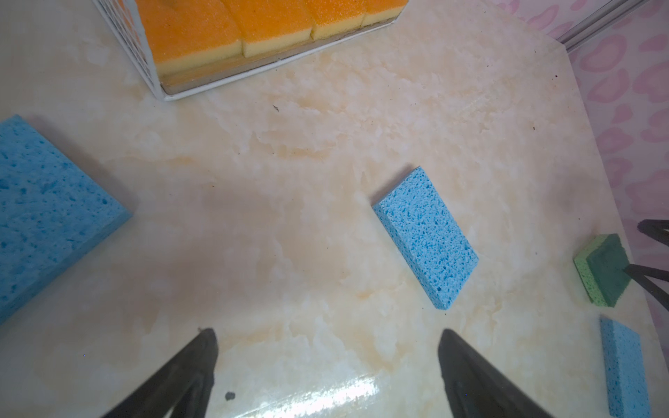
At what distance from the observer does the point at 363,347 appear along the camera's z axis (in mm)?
202

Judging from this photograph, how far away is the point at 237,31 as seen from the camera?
0.603 feet

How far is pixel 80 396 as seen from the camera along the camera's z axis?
0.430 feet

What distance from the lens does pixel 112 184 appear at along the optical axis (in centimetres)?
15.8

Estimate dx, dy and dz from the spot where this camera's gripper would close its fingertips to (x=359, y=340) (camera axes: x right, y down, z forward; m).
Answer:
(0.029, 0.055, 0.107)

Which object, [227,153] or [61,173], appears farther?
[227,153]

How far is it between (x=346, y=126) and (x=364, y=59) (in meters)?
0.095

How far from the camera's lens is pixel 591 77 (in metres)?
0.545

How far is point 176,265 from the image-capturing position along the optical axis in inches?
6.39

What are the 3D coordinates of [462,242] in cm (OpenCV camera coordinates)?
(15.0, 3.6, 25.8)

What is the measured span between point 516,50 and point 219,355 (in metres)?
0.642

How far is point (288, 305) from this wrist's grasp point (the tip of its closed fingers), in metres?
0.098

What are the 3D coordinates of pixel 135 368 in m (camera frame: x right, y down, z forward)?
(-0.117, 0.092, 0.143)

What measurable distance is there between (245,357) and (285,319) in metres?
0.035

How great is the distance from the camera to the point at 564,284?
34.0cm

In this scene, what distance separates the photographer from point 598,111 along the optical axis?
53.6cm

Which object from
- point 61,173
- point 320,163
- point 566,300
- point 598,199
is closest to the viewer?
point 61,173

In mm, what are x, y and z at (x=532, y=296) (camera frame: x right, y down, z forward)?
(270, 107, 305)

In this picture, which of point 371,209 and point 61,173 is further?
point 371,209

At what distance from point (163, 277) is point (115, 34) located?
0.580ft

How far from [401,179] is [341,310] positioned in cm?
14.7

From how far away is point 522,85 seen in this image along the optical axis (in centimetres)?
42.3

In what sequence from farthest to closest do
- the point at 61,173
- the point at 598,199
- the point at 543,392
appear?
1. the point at 598,199
2. the point at 543,392
3. the point at 61,173

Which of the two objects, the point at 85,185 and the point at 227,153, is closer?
the point at 85,185

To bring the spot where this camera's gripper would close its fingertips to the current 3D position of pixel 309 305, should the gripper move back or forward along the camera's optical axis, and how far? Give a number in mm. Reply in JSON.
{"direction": "forward", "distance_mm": 98}

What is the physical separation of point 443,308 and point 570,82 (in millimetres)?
623

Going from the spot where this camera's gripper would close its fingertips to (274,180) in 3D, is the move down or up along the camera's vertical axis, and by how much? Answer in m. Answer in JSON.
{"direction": "up", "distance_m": 0.074}
